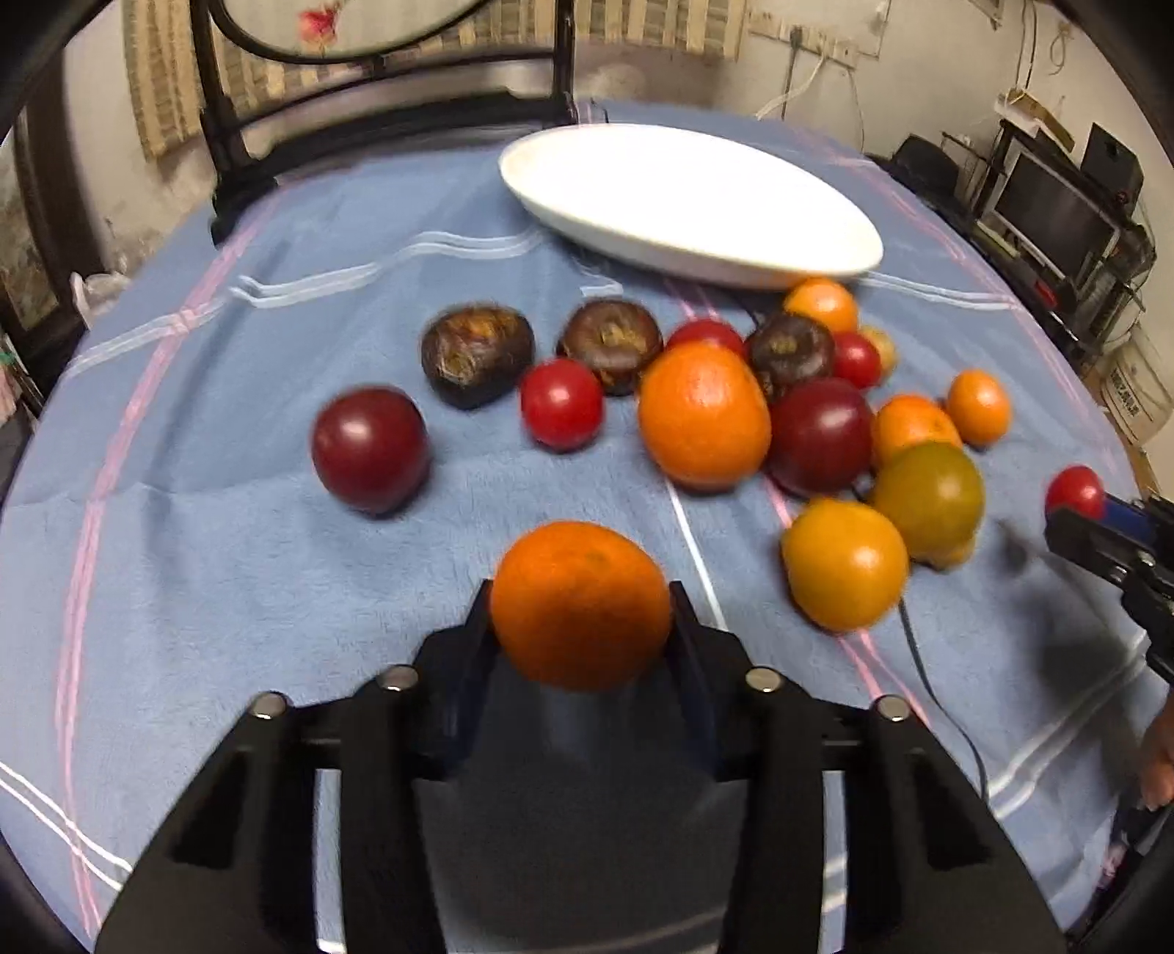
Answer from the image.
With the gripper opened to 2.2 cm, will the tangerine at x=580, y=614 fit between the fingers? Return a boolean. false
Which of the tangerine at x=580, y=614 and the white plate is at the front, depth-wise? the tangerine
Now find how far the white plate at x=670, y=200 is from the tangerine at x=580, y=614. 29 cm
